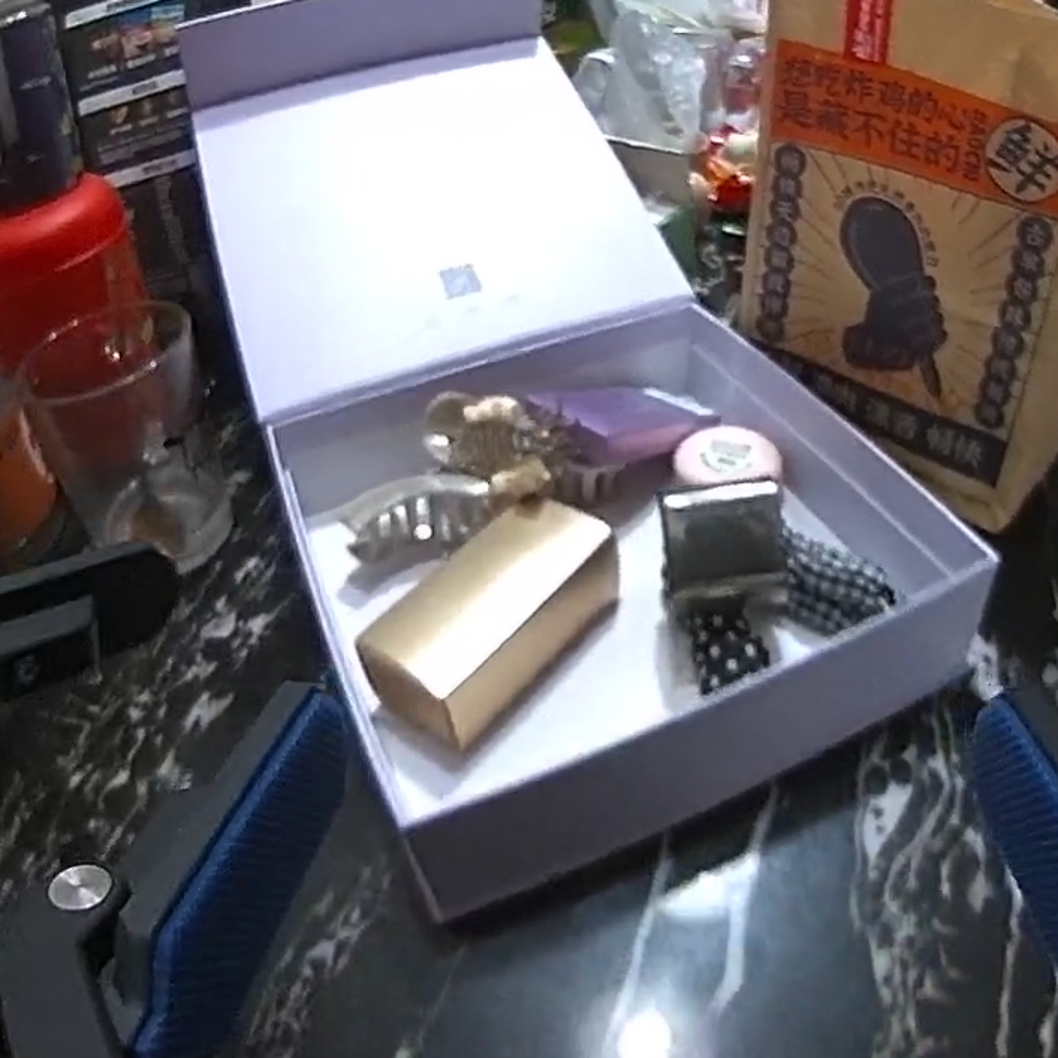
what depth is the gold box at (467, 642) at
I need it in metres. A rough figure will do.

Roughly 0.31 m from the viewpoint.

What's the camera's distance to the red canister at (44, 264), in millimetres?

Roughly 369 mm.

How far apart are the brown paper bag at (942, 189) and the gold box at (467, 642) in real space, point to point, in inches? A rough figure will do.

I get 10 in.

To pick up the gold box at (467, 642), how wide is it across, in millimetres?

Around 55 mm, I'd say.

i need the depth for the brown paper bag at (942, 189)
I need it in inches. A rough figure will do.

14 in.

